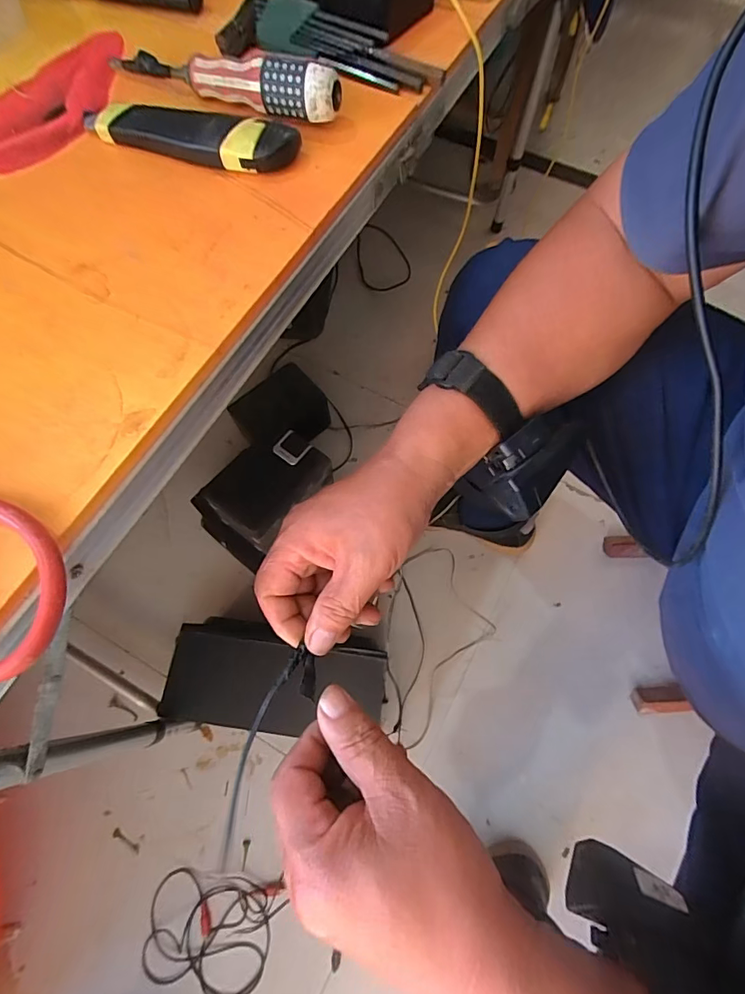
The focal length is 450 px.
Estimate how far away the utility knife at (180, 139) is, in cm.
31.0
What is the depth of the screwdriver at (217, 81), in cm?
32.1
